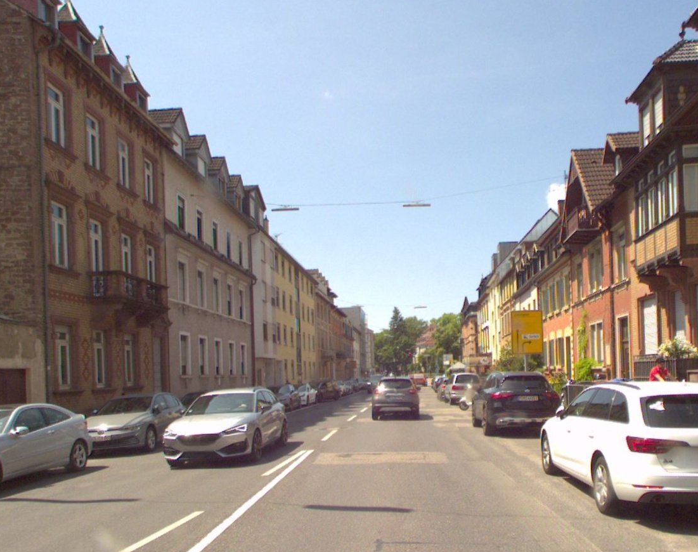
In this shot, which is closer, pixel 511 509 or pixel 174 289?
pixel 511 509

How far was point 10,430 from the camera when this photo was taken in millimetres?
10311

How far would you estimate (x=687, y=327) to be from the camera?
17.9 metres

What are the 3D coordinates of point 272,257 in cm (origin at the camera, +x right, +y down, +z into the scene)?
(-541, -110, 4556)

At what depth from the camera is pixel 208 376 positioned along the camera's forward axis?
31.3 meters

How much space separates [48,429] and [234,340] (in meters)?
24.8

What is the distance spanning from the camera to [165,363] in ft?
86.6

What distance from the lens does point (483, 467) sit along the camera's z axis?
398 inches

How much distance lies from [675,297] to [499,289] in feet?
144

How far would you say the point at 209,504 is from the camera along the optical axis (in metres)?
7.79

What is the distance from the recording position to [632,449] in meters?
5.78

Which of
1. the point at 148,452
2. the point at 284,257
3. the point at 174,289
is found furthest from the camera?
the point at 284,257

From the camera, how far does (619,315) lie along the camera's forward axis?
24208 millimetres

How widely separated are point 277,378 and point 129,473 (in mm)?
37474

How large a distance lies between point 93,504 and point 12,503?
1340 millimetres

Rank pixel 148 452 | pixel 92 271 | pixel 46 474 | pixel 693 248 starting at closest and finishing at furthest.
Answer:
pixel 46 474 < pixel 148 452 < pixel 693 248 < pixel 92 271

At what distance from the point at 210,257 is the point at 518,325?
15972 millimetres

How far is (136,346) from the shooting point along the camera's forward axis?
23976mm

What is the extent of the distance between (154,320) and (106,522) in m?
17.5

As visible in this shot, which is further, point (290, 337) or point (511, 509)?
point (290, 337)

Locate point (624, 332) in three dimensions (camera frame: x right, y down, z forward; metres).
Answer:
(11.13, 2.27, 24.14)

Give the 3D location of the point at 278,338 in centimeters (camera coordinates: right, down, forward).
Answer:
(-508, 467, 4532)

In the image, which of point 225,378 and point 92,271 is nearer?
point 92,271
